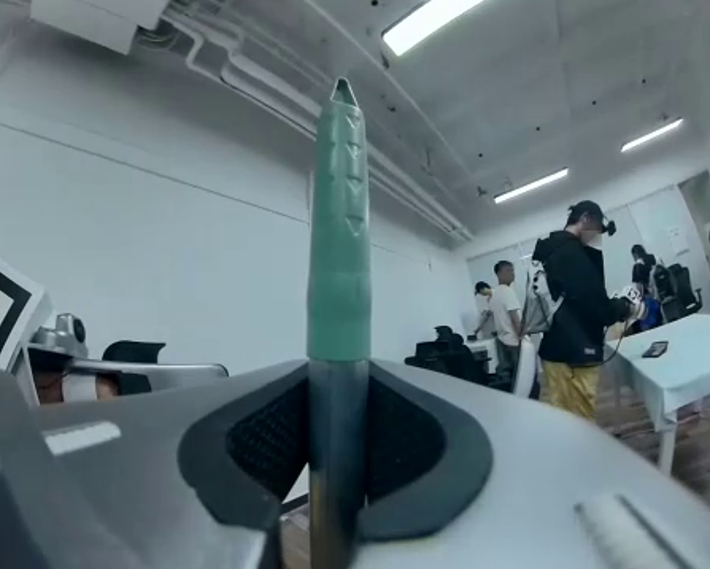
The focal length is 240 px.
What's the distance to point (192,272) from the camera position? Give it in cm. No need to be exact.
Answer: Roughly 122 cm.
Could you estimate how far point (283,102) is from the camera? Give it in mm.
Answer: Its depth is about 1367 mm.
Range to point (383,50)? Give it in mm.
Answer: It's 1569 mm away.
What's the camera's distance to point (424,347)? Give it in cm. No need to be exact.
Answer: The camera is 216 cm from point (424,347).
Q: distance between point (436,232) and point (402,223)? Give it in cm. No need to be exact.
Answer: Best guess: 133 cm.
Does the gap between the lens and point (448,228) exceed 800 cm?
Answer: no
